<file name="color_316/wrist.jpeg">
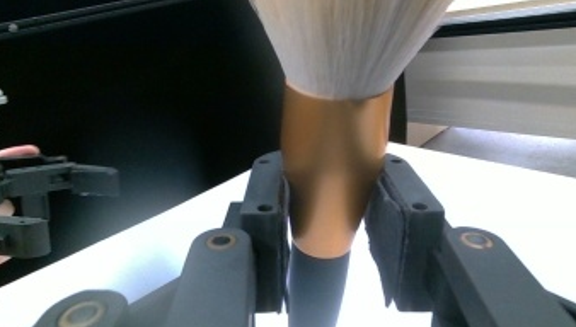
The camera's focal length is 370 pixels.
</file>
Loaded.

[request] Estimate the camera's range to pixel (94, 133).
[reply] 114.6 cm
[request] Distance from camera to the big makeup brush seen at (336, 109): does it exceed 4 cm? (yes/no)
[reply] yes
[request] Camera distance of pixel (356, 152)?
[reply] 8.5 cm
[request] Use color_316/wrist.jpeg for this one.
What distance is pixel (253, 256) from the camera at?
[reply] 7.3 cm
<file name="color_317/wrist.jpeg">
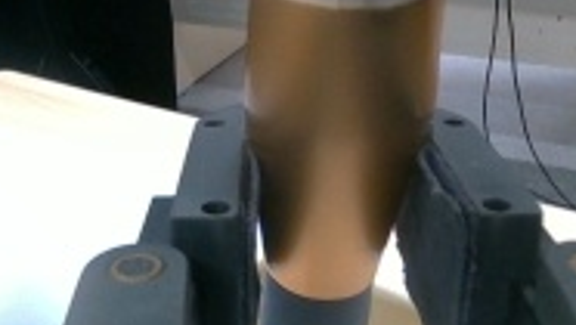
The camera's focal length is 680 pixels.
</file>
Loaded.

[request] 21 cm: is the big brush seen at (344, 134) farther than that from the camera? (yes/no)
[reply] no
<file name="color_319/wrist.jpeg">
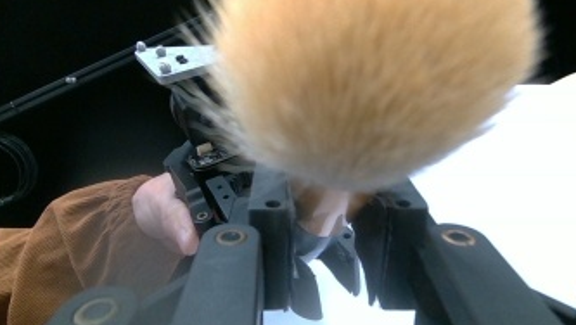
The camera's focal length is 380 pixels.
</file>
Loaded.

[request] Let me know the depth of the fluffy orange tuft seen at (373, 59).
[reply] 5.6 cm
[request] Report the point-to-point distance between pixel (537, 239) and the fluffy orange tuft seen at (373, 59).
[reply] 27.2 cm
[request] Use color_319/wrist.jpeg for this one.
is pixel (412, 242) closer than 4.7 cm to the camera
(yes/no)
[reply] no
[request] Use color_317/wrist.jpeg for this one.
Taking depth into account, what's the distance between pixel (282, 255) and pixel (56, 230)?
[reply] 31.0 cm
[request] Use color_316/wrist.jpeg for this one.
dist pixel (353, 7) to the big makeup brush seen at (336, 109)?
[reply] 2.2 cm
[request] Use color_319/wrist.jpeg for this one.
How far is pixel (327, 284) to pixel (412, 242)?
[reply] 25.5 cm
